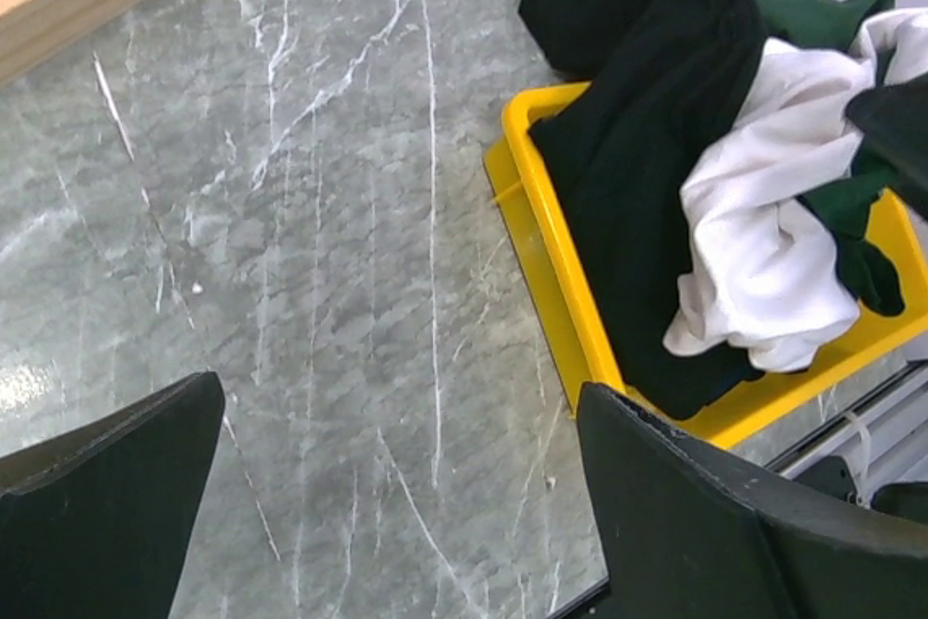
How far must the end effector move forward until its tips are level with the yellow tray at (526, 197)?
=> 227 millimeters
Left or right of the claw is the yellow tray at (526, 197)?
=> Right
